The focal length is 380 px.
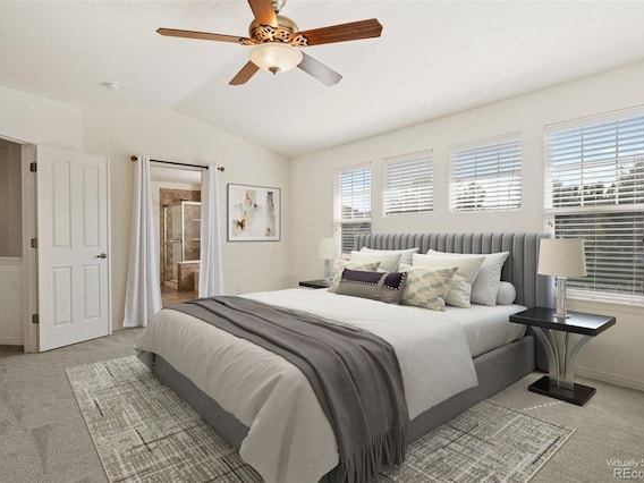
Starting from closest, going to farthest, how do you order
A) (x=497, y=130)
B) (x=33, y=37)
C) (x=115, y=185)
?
(x=33, y=37), (x=497, y=130), (x=115, y=185)

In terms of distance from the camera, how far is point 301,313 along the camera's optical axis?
9.04 feet

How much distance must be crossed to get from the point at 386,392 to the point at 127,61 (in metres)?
3.73

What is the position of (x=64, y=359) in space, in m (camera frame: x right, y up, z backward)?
(-2.54, -1.17, -3.73)

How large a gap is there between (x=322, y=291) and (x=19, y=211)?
390 cm

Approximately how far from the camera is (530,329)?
3.38m

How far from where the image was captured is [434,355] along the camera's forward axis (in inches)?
87.8

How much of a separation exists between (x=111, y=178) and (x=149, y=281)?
1404mm

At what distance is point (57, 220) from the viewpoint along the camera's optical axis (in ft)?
13.6

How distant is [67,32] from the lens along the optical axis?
3029 mm

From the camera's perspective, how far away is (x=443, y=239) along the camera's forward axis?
410 cm

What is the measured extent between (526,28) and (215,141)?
4229 millimetres

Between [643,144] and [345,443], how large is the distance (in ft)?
10.6

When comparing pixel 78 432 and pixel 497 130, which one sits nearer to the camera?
pixel 78 432

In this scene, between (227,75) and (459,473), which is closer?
(459,473)

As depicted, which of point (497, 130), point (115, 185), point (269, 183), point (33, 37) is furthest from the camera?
point (269, 183)

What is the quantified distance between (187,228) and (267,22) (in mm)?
7380

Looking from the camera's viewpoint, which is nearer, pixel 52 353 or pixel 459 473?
pixel 459 473

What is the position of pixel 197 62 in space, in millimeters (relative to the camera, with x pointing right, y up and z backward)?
(-1224, 1762, -3719)

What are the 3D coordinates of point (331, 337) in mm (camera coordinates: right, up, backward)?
(55, -542, -2127)

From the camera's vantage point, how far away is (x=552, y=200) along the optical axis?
11.3 ft

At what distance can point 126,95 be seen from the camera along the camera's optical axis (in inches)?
174

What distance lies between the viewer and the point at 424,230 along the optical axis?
445 centimetres
